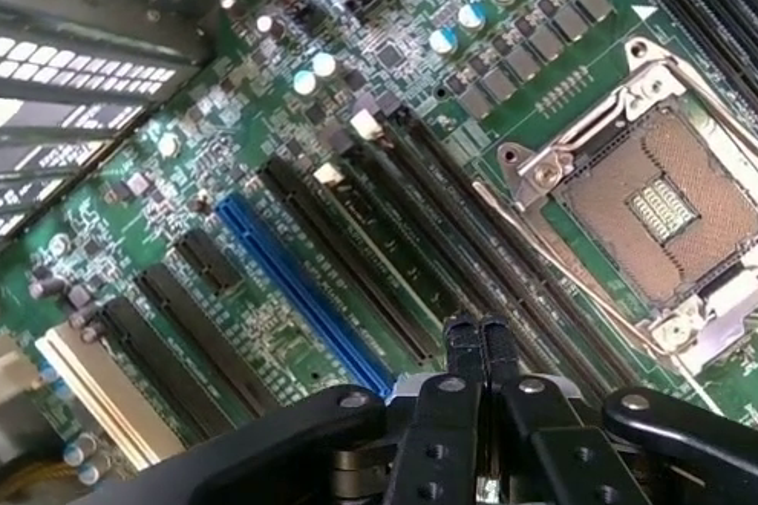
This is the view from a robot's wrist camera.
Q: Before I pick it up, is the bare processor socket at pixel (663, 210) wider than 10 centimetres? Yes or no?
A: No
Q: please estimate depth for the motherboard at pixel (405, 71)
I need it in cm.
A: 21.3 centimetres or so.
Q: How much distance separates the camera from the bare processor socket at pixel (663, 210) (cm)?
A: Depth: 20.6 centimetres.
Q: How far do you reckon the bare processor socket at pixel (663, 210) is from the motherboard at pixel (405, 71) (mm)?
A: Best guess: 102 millimetres.
